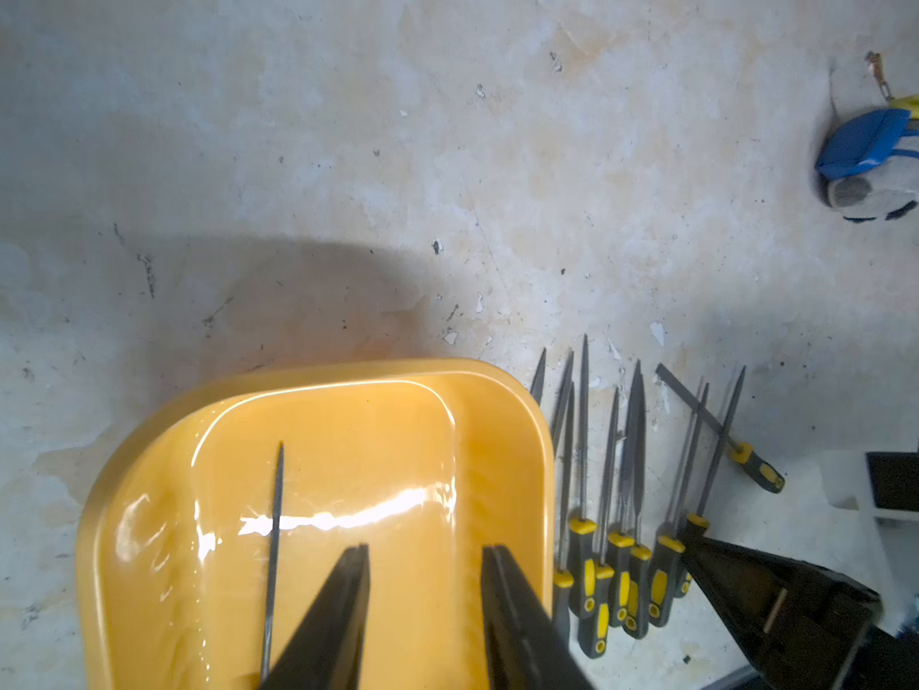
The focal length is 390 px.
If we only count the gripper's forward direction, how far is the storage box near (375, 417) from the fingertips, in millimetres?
~103 mm

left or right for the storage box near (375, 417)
left

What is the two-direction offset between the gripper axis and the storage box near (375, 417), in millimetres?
32 mm to the left and 35 mm down

